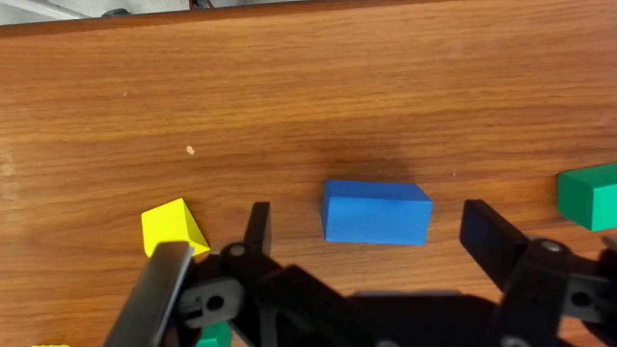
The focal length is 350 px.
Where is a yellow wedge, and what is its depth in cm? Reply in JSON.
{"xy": [166, 222], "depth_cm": 22.2}
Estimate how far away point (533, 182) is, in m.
0.24
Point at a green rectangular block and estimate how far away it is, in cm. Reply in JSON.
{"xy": [591, 195], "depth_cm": 21.4}
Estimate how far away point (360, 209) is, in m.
0.21
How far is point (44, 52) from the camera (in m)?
0.20
